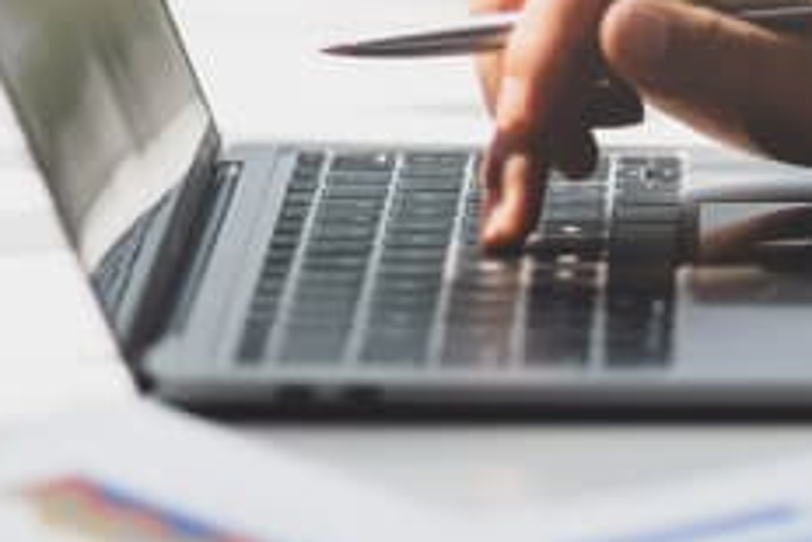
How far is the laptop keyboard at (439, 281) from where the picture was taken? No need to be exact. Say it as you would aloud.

one hundred seventeen centimetres

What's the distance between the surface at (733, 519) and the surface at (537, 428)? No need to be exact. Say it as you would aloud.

twelve centimetres

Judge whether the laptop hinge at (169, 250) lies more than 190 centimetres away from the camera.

no

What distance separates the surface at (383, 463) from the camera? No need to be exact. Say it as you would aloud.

one hundred four centimetres

